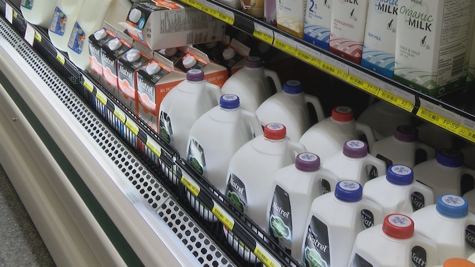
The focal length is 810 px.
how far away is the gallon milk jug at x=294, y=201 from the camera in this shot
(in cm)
132 cm
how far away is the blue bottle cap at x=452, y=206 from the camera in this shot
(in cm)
115 cm
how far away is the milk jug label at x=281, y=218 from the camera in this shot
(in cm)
135 cm
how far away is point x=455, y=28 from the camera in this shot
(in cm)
117 cm
